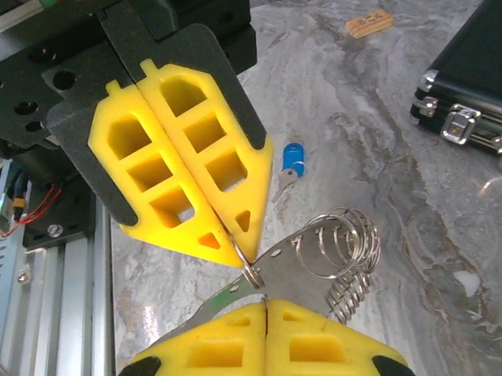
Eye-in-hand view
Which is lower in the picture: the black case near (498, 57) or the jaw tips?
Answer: The jaw tips are lower in the picture.
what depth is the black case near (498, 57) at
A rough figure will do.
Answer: About 33 cm.
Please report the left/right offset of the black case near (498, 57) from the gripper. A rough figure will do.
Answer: Looks like 23 cm to the right.
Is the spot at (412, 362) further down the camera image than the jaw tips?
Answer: Yes.
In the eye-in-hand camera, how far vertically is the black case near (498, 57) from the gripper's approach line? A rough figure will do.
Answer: Looks like 5 cm up.
